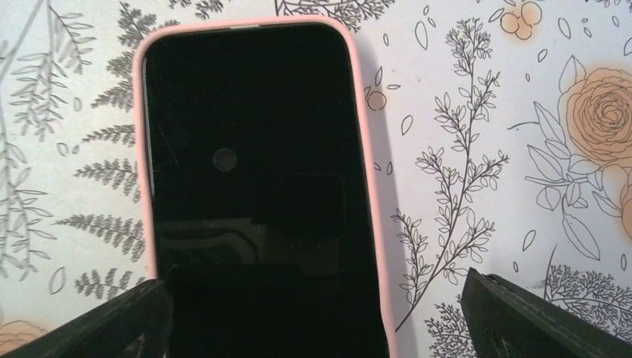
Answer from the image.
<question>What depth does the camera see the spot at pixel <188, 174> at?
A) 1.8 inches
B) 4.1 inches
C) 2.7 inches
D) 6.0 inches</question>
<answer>B</answer>
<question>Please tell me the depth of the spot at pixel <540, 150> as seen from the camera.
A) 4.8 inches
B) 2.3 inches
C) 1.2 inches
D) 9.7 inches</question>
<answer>A</answer>
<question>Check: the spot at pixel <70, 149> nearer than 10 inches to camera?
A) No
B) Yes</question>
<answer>B</answer>
